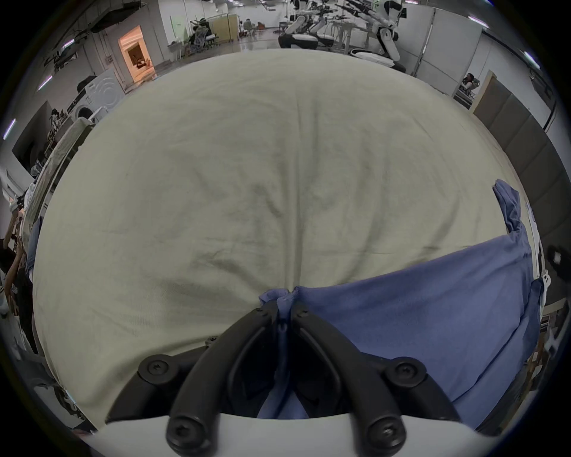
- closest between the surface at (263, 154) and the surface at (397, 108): The surface at (263, 154)
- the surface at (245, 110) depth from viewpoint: 6.6 inches
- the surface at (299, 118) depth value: 6.3 inches
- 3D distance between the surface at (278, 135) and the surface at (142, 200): 5.7 inches
